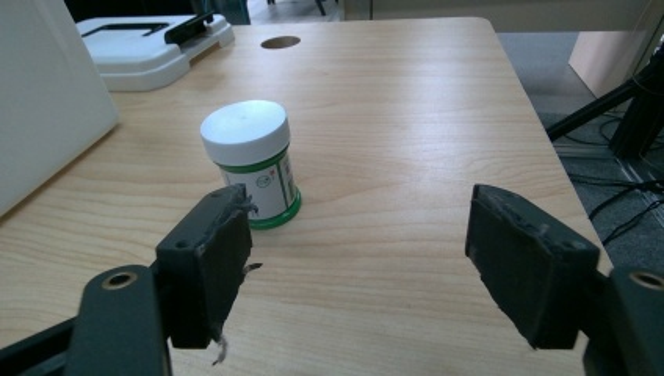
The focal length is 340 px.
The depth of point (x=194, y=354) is 12.9 cm.
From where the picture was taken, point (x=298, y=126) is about 25.8 cm away.
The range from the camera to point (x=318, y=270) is 15.5 cm.
